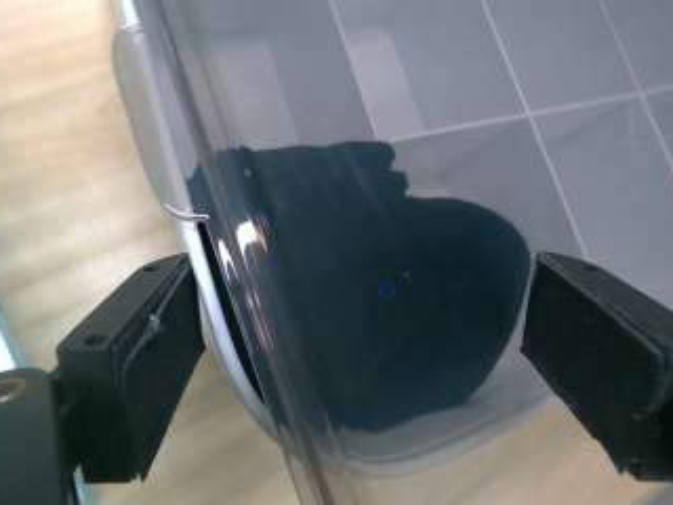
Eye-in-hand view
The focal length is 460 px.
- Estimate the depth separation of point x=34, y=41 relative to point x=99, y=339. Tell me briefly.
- 98 mm behind.
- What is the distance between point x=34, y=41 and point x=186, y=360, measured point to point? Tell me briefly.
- ~150 mm
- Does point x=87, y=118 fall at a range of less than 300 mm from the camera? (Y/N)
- Y
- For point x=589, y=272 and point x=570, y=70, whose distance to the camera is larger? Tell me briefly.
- It would be point x=570, y=70.
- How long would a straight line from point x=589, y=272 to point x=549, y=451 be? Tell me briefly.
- I get 148 mm.
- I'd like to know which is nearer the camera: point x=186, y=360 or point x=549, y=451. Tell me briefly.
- That's point x=186, y=360.
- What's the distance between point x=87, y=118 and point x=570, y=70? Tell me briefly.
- Just about 234 mm.
